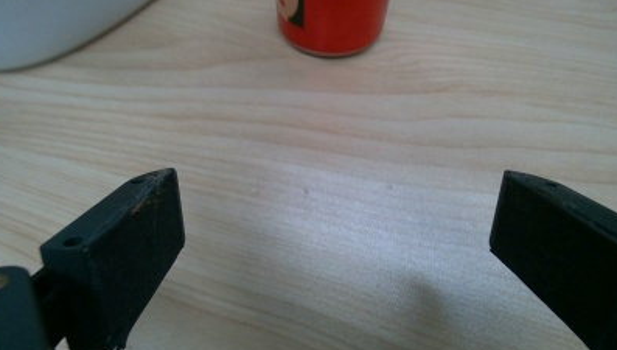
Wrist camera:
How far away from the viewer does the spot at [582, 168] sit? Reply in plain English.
It's roughly 5.5 inches from the lens.
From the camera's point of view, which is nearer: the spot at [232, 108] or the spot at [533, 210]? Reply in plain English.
That's the spot at [533, 210].
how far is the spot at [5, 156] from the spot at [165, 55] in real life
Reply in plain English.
About 3.2 inches, straight-line.
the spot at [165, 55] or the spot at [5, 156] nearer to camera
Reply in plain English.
The closer one is the spot at [5, 156].
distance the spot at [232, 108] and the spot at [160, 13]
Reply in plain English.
Straight line: 3.4 inches.
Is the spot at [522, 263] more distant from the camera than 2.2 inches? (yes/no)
yes
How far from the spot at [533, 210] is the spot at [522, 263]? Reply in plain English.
About 0.5 inches, straight-line.
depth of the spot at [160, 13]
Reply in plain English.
7.4 inches.
